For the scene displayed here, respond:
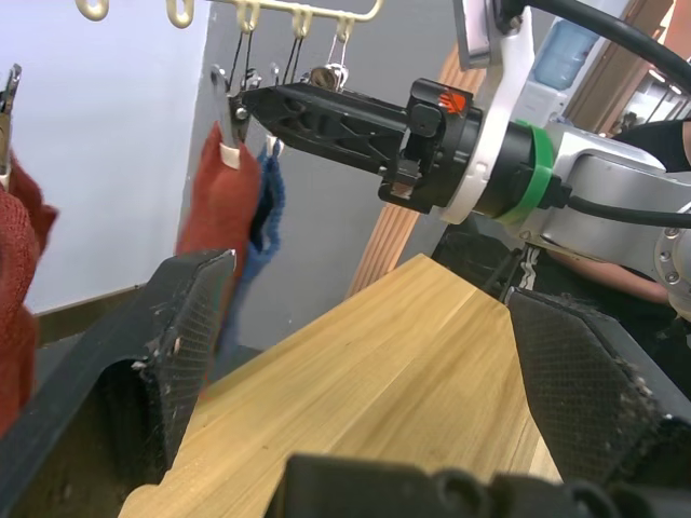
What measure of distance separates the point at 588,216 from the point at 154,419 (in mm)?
212

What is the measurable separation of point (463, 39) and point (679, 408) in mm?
163

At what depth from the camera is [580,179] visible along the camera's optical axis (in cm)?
20.3

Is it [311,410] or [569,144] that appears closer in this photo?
[569,144]

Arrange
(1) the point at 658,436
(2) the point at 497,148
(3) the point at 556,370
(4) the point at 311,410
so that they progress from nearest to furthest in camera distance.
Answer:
(1) the point at 658,436 < (3) the point at 556,370 < (2) the point at 497,148 < (4) the point at 311,410

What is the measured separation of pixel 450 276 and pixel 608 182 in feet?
1.415

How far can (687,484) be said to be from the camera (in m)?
0.063

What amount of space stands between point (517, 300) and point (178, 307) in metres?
0.079

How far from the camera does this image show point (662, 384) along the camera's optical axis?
0.065 metres

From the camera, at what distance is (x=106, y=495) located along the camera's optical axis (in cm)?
6.2

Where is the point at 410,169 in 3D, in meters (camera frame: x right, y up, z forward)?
(0.031, 0.041, 0.196)

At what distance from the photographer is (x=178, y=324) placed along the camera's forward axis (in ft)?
0.221

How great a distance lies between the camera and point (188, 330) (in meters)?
0.072

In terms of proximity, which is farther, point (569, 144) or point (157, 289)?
point (569, 144)

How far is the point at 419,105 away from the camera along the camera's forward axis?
0.185m

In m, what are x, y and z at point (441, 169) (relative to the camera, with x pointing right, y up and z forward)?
(0.045, 0.040, 0.194)

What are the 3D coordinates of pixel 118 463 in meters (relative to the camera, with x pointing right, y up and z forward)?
(-0.034, -0.031, 0.064)

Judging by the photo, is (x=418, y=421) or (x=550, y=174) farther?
(x=418, y=421)

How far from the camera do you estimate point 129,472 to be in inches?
2.67

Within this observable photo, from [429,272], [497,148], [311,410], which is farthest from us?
[429,272]

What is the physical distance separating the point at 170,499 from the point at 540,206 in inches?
11.08

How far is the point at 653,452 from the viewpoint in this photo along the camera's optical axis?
62 millimetres
